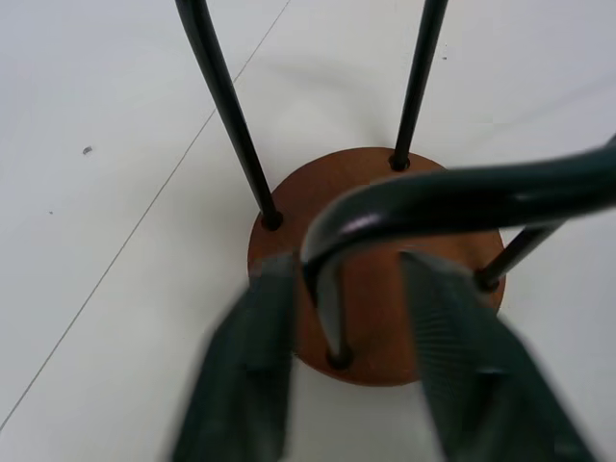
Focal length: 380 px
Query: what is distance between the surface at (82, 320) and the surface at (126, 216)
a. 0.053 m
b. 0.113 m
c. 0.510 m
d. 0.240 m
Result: a
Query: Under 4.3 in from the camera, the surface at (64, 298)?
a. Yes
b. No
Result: b
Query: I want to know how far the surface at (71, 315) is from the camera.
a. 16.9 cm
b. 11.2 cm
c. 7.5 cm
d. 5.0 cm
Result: a
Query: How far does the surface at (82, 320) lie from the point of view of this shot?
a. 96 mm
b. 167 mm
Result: b
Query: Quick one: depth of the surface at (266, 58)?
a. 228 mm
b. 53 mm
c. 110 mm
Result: a
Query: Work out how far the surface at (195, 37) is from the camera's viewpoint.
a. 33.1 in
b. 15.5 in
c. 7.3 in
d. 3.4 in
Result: d
